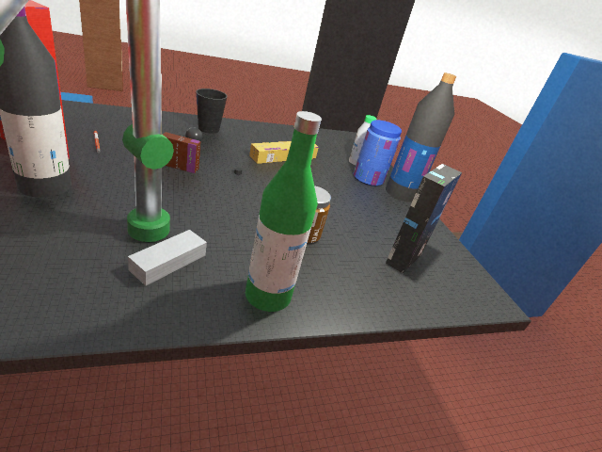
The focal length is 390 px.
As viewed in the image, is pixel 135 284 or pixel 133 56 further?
pixel 135 284

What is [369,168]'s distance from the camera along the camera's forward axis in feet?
3.316

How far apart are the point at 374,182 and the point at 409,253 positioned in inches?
13.49

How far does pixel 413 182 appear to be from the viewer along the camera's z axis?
3.202 feet

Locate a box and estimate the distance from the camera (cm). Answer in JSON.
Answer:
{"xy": [183, 153], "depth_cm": 87.4}

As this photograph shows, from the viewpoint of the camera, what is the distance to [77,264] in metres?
0.601

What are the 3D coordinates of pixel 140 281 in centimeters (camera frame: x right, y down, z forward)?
(-24.7, 8.5, 60.0)

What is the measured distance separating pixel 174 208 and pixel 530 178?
122.8cm

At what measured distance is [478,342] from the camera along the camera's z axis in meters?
1.760

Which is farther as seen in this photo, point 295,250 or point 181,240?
point 181,240

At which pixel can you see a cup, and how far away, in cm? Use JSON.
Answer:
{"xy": [210, 109], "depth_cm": 105.0}

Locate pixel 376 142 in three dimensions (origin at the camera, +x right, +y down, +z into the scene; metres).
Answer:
(0.189, -0.208, 0.972)

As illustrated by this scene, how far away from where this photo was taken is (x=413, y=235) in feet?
2.340

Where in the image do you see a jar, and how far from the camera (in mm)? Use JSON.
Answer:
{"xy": [377, 153], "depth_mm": 984}

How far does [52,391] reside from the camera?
1198mm

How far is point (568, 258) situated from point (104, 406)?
6.317 feet

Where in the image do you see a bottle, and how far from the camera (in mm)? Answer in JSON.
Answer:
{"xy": [32, 113], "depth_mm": 629}

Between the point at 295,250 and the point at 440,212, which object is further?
the point at 440,212

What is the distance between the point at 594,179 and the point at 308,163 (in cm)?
146.7

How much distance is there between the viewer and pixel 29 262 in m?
0.584

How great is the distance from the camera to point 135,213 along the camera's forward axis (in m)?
0.669
